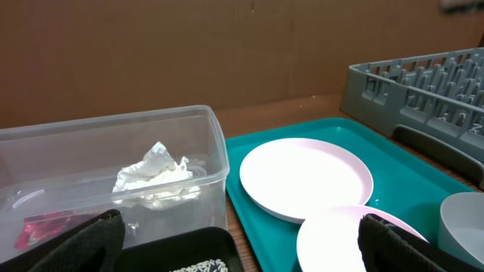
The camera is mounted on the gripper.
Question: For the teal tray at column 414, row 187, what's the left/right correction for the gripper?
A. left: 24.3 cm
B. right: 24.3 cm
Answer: B

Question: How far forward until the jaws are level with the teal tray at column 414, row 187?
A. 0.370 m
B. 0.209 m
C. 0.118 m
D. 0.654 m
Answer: B

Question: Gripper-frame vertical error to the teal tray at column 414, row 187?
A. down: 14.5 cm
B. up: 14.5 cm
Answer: A

